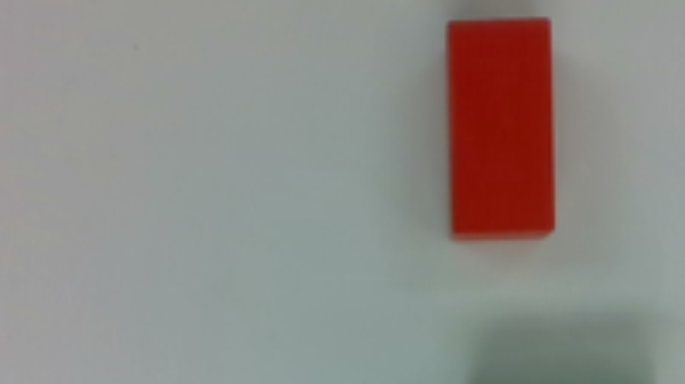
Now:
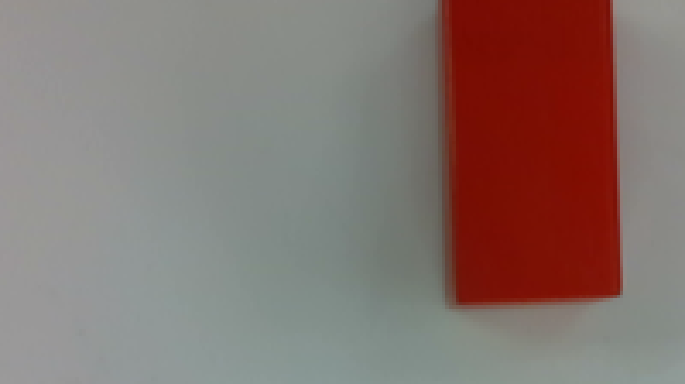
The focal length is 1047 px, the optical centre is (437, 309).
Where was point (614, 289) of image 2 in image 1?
[549, 227]
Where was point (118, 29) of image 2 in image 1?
[243, 60]
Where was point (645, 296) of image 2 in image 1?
[577, 233]
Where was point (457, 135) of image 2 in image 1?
[455, 131]
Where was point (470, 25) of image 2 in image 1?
[464, 65]
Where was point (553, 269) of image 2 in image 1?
[512, 214]
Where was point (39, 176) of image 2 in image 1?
[193, 154]
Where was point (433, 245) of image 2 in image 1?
[441, 200]
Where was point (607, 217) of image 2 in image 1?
[546, 183]
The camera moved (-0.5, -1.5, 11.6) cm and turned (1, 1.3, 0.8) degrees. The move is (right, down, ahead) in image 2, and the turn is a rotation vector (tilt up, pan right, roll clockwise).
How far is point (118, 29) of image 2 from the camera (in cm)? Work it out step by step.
Match in image 1: (243, 60)
Lens distortion: small
With the camera's turn undone = (243, 60) rotated by (-1, -1.3, -0.8) degrees = (216, 81)
Disparity in x = 216 - 118 = 98 px
Pixels from centre = 216 - 437 = -221 px
Depth = (focal length × move right - pixels from centre × move ahead) / disparity = (1047 × (-0.5) - (-221) × 11.6) / 98 = (-523.5 - (-2563.6)) / 98 = 2040.1 / 98 = 20.8 cm
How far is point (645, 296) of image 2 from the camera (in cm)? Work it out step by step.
Match in image 1: (577, 233)
Lens distortion: small
With the camera's turn undone = (577, 233) rotated by (-1, -1.3, -0.8) degrees = (552, 250)
Disparity in x = 552 - 645 = -93 px
Pixels from centre = 552 - 437 = 115 px
Depth = (focal length × move right - pixels from centre × move ahead) / disparity = (1047 × (-0.5) - 115 × 11.6) / (-93) = (-523.5 - 1334) / (-93) = -1857.5 / (-93) = 20.0 cm
